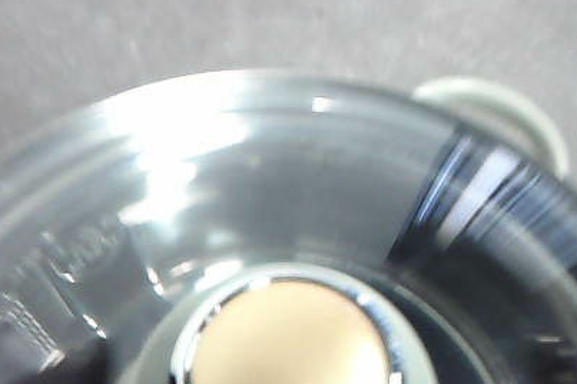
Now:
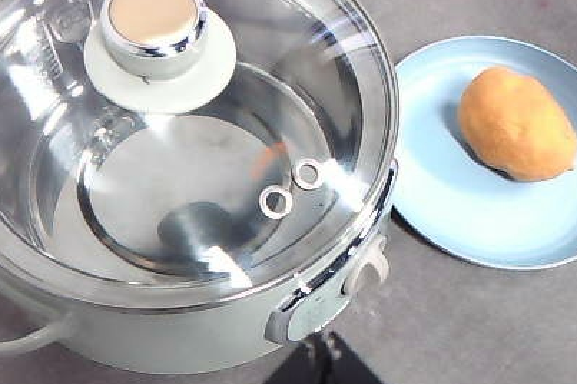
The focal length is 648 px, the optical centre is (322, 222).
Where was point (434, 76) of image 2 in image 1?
out of view
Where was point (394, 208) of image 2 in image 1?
out of view
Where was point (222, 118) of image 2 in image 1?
out of view
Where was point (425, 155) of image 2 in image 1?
out of view
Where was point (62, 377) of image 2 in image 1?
out of view
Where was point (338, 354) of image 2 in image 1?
on the gripper
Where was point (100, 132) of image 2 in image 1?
out of view
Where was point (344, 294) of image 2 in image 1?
out of view
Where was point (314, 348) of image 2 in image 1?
on the gripper
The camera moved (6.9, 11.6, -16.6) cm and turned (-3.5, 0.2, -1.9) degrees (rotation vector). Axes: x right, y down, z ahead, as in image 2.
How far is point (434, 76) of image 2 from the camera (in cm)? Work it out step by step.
In image 1: out of view, so can't triangulate
Depth ≈ 52.6 cm
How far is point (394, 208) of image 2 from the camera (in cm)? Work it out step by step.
In image 1: out of view, so can't triangulate
Depth ≈ 47.9 cm
